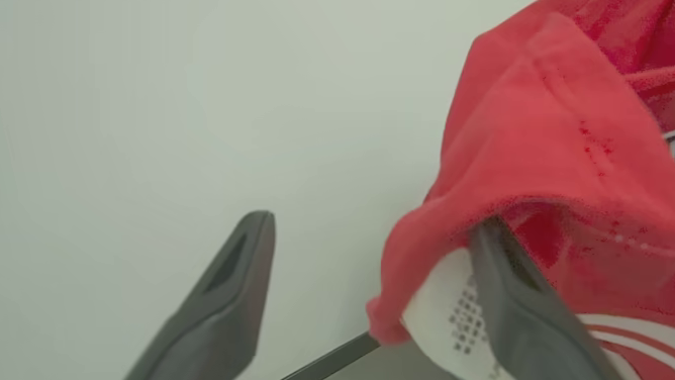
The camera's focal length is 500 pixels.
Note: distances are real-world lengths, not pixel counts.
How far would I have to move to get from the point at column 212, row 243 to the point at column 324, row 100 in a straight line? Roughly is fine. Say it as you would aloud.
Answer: Twenty-seven centimetres
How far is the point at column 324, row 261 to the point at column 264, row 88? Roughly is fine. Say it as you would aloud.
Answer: Thirty-two centimetres
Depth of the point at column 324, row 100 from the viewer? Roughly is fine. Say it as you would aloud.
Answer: Seventy-five centimetres
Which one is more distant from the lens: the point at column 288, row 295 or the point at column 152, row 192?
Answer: The point at column 288, row 295
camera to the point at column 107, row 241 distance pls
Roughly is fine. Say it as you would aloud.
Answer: Sixty-three centimetres
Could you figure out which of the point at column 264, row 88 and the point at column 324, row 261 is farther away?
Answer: The point at column 324, row 261
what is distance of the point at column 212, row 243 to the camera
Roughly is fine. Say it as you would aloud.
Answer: Seventy-two centimetres
